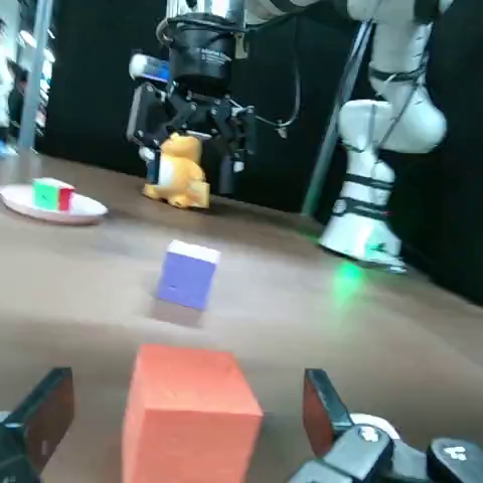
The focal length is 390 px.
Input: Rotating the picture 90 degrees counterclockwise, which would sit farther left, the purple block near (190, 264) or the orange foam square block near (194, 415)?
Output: the purple block
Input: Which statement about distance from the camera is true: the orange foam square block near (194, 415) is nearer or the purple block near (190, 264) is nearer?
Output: the orange foam square block is nearer
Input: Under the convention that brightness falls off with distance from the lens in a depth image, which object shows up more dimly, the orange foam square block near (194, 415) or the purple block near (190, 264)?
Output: the purple block
